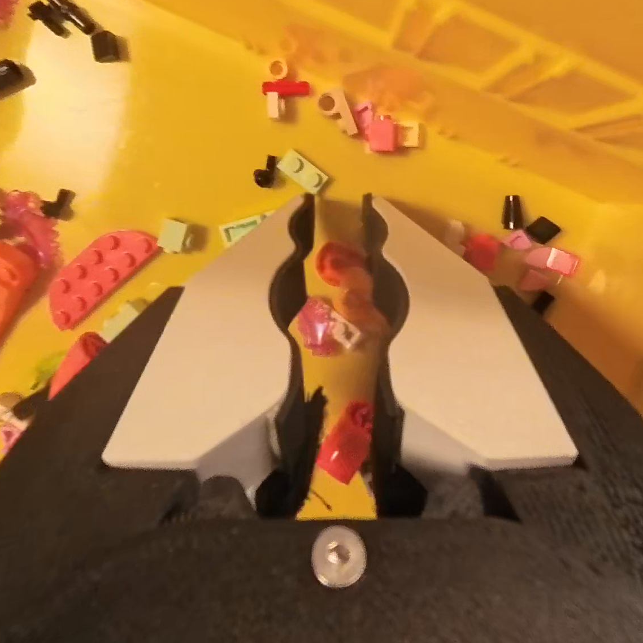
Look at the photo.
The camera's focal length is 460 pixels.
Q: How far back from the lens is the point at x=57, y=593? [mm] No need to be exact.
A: 55 mm
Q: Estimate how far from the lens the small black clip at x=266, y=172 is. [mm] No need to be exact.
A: 147 mm
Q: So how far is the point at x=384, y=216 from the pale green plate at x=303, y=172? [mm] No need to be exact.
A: 45 mm
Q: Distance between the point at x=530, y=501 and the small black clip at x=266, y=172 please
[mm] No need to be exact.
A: 121 mm
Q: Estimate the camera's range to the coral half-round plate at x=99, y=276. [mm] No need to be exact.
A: 162 mm
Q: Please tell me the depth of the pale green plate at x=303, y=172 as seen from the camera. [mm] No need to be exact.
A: 147 mm
